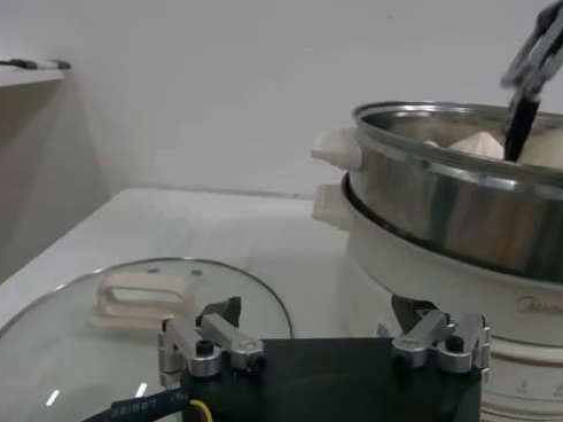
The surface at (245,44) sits 63.0 cm from the camera.
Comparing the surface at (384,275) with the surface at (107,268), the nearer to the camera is the surface at (384,275).
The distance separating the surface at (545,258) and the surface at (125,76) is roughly 67.6 cm.
